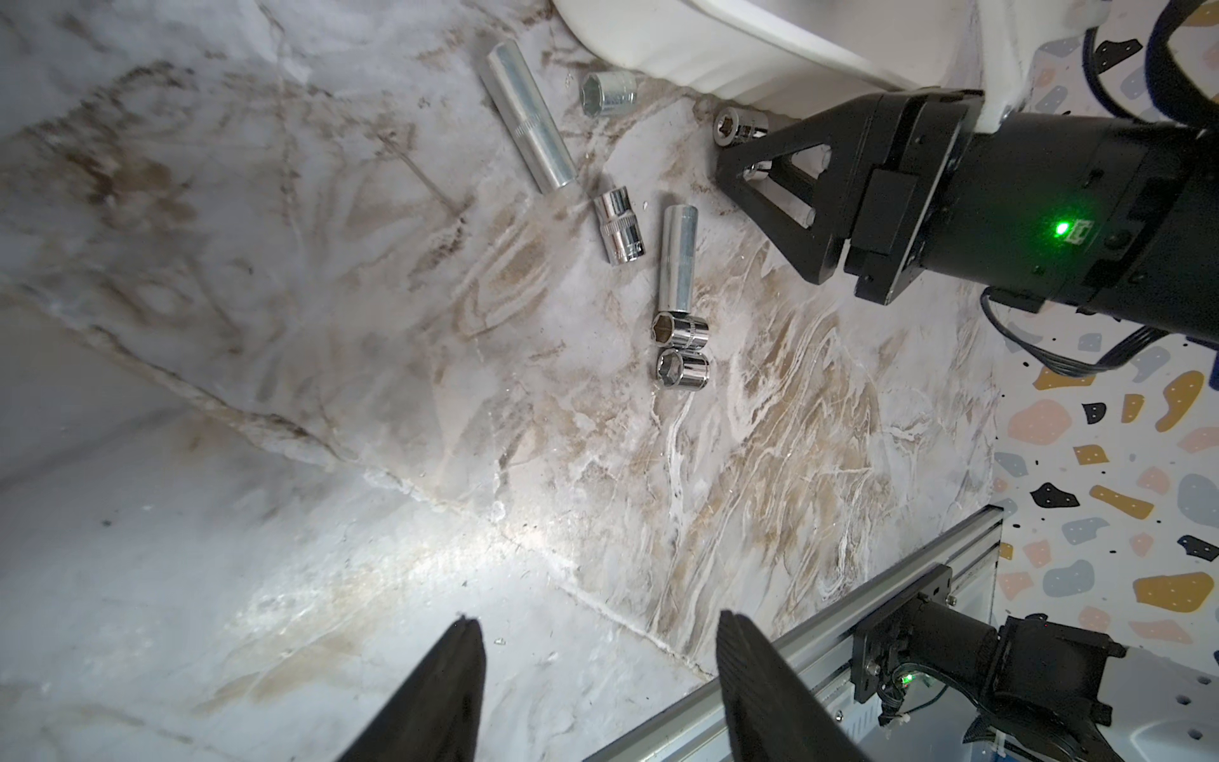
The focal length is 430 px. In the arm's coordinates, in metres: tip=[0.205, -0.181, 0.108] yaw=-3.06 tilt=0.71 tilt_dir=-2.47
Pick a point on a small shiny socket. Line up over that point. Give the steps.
Small shiny socket: pixel (683, 369)
Spot straight below the gripper: (465, 511)
Error right in the image ≈ 0.103 m
Error up in the image ≈ 0.052 m
Image right, in the arm's axes = (cos(yaw), sin(yaw)) = (cos(-3.06), sin(-3.06)) = (-0.997, -0.082)
Image up, in the arm's axes = (-sin(yaw), cos(yaw)) = (0.082, -0.997)
Move = error right × image right + error up × image up = 0.103 × (-0.997, -0.082) + 0.052 × (0.082, -0.997) = (-0.098, -0.060) m
Target = tip + move = (0.205, -0.181) + (-0.098, -0.060) = (0.107, -0.241) m
Distance to move = √((-0.098)² + (-0.060)²) = 0.115 m
Already lined up (within 0.02 m)? 0.115 ≥ 0.02, so no
